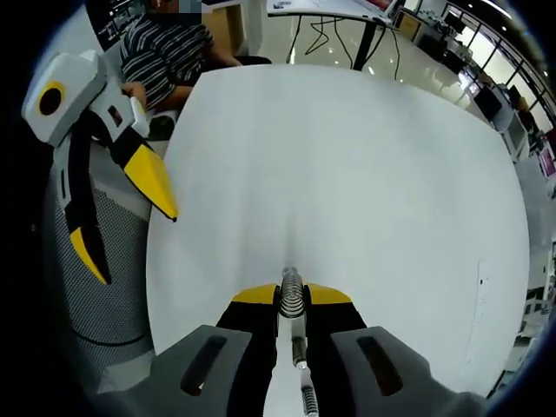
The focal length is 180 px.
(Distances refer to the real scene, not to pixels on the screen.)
Report the point-to-point distance between pixel [398, 226] and pixel [301, 54].
Estimated: 2.307 meters.
How far from the camera would you say pixel [298, 215] is?
It's about 0.220 meters away.
I need to know if pixel [151, 300] is closer than 0.3 meters to the camera. Reply YES or NO.
YES.
Could you figure out which of pixel [385, 228] and pixel [359, 81] is farther away?
I'd go with pixel [359, 81].
From the camera, how far is pixel [397, 271]?
Its depth is about 0.197 meters.
What's the distance to pixel [301, 54] from the camera position?
1.636 meters from the camera.
What distance is pixel [398, 226] from the camera at?
About 0.215 meters.
